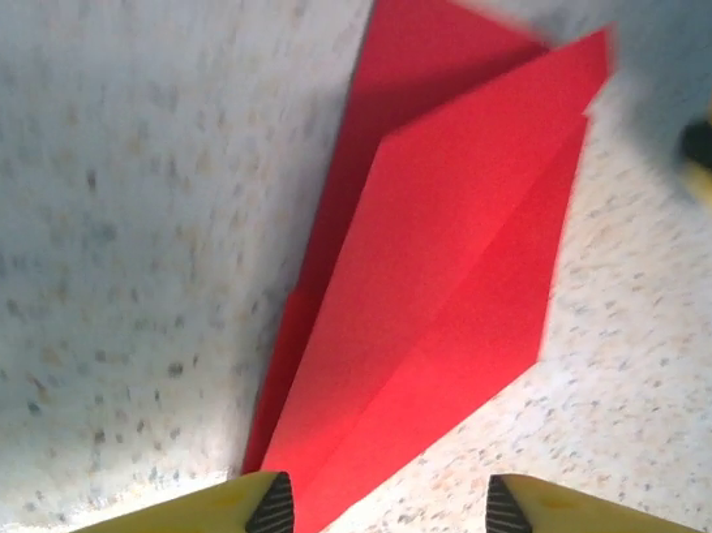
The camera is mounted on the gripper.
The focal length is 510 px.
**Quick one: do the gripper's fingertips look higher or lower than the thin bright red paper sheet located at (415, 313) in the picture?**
lower

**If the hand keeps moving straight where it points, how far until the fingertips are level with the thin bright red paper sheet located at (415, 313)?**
6.4 centimeters

